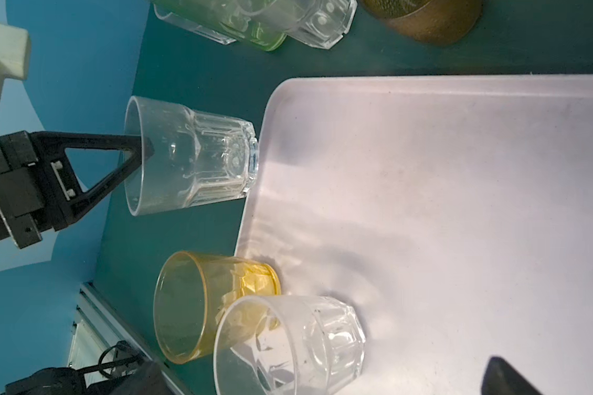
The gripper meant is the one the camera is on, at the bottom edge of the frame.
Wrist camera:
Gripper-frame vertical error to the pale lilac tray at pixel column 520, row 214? It's 2.8 cm down in the gripper's frame.
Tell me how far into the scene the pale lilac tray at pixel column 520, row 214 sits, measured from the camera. 22.6 cm.
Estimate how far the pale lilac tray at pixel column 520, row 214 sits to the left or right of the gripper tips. From here, 13.0 cm to the right.
